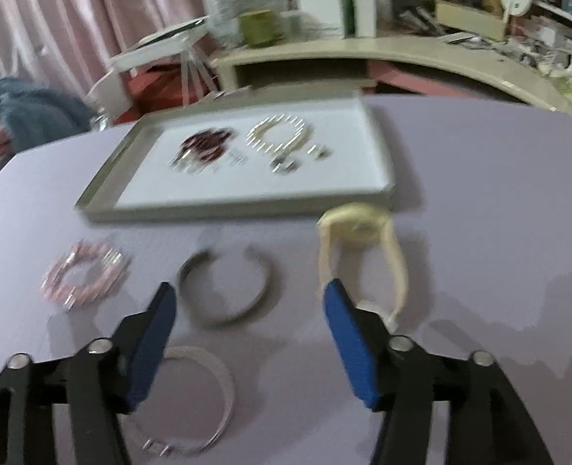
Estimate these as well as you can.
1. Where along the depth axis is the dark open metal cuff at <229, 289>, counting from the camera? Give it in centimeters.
20.6
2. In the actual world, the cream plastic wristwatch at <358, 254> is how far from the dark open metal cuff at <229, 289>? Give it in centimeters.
9.6
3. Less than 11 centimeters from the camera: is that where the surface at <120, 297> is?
No.
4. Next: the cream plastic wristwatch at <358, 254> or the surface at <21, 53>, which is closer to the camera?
cream plastic wristwatch at <358, 254>
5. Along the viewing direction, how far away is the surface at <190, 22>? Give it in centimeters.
75.2
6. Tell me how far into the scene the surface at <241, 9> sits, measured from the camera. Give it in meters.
0.586
